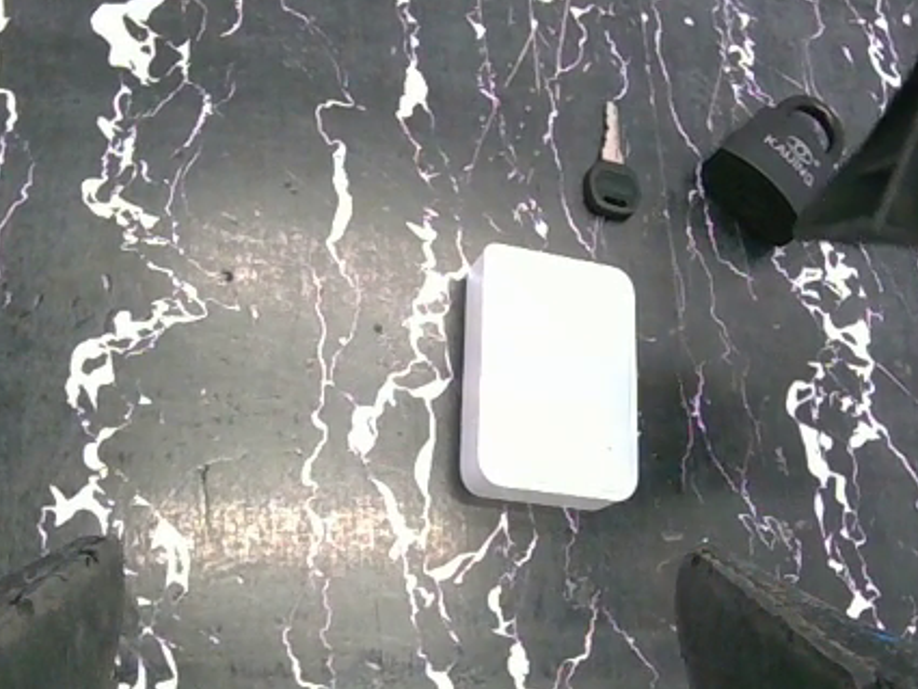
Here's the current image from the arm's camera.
Which object has less sideways clearance from the picture's right border, the key at <608, 188> or the padlock at <767, 167>? -> The padlock
Was the camera aimed too far right to have the key at <608, 188> centred? -> No
